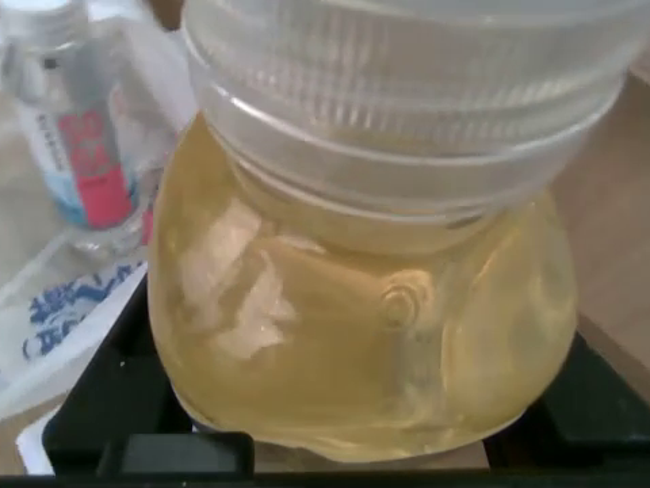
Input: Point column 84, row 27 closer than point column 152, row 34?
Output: yes
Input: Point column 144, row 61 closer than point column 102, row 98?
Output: no
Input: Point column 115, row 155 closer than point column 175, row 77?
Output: yes
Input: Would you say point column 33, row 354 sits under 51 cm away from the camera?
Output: yes
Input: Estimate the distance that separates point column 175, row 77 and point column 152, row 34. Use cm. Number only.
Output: 3
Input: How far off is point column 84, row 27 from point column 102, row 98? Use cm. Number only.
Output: 4
